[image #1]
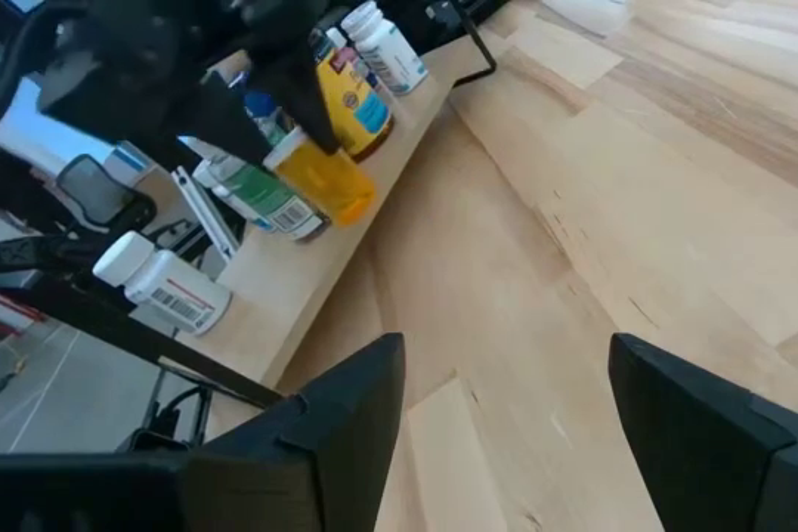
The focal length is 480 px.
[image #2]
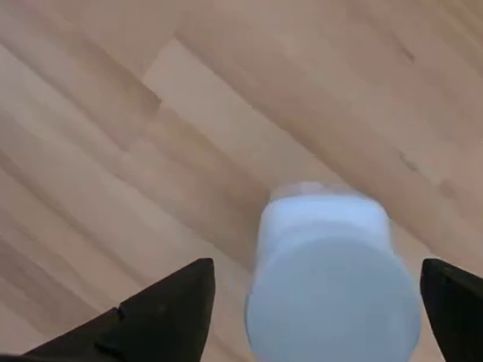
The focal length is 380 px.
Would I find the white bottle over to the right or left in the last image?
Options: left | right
right
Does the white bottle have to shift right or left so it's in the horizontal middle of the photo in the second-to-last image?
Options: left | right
right
